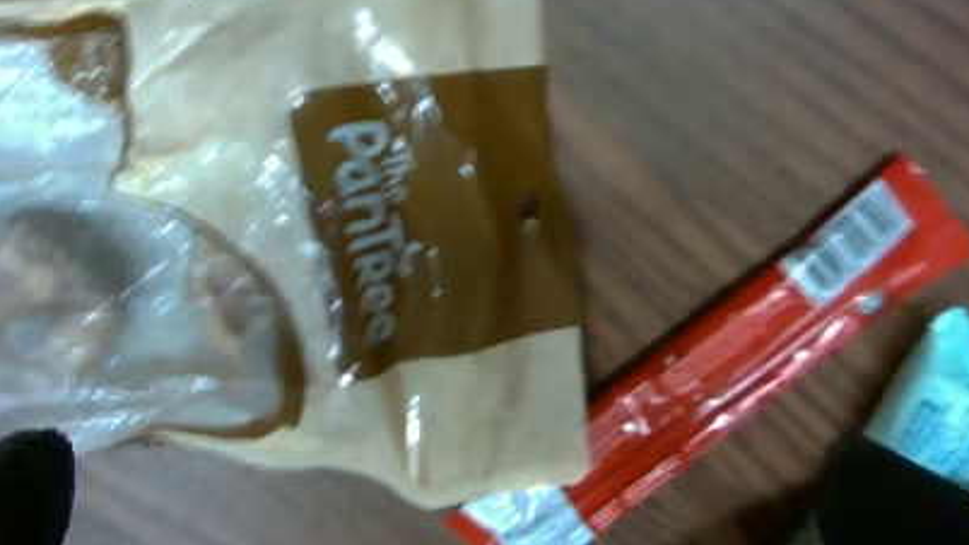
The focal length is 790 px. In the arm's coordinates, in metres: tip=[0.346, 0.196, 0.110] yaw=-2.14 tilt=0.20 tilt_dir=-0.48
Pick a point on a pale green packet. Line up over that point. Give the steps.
Pale green packet: pixel (965, 418)
Spot straight below the gripper: (460, 238)
Error right in the picture ≈ 0.122 m
Error up in the picture ≈ -0.041 m
Picture right, in the arm's axes = (cos(yaw), sin(yaw)) = (cos(-2.14), sin(-2.14)) = (-0.539, -0.842)
Picture up, in the arm's axes = (-sin(yaw), cos(yaw)) = (0.842, -0.539)
Move = error right × picture right + error up × picture up = 0.122 × (-0.539, -0.842) + (-0.041) × (0.842, -0.539) = (-0.100, -0.081) m
Target = tip + move = (0.346, 0.196) + (-0.100, -0.081) = (0.246, 0.115) m
Length of the move = √((-0.100)² + (-0.081)²) = 0.129 m
Already lined up (within 0.02 m)? 0.129 ≥ 0.02, so no
